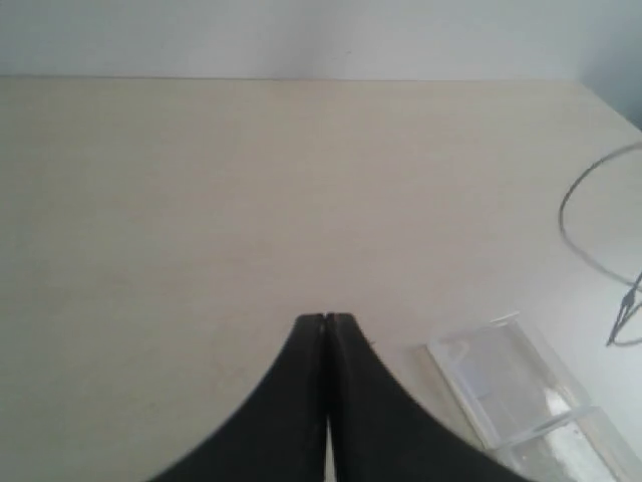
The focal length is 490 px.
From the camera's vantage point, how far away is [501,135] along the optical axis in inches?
28.31

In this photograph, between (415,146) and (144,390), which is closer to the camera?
(144,390)

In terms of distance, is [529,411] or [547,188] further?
[547,188]

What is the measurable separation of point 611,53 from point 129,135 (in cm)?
85.8

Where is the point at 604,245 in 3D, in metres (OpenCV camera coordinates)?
(0.340, 0.032, 0.595)

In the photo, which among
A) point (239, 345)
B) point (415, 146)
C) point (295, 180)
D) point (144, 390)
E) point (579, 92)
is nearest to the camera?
point (144, 390)

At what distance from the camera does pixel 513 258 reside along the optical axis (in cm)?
53.3

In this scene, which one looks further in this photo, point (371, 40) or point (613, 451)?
point (371, 40)

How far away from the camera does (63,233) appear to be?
1.324 feet

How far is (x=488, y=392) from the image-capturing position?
15.90 inches

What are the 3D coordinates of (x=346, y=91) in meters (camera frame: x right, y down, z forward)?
(0.038, -0.177, 0.692)

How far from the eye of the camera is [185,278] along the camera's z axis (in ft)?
1.327

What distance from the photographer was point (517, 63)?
832 mm

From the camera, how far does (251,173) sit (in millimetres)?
518

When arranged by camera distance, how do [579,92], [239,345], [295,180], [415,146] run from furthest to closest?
[579,92] > [415,146] > [295,180] > [239,345]

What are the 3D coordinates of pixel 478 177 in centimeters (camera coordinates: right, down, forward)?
(20.2, -5.2, 62.7)

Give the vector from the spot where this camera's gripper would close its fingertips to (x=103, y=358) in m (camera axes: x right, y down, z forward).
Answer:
(-0.150, 0.064, 0.222)

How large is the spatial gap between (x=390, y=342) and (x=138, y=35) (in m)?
0.419

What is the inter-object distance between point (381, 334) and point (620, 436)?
0.691 feet

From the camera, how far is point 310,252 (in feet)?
1.515

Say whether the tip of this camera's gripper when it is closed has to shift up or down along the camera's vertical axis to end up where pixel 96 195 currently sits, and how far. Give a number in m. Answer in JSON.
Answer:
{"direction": "up", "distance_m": 0.053}

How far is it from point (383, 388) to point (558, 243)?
55.7 centimetres

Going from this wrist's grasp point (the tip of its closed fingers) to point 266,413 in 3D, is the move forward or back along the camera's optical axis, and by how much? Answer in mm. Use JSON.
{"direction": "back", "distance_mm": 44}

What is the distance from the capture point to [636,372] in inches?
18.31

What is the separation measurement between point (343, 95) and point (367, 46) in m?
0.074

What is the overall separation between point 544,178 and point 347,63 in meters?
0.309

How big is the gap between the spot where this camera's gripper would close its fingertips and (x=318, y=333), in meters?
0.019
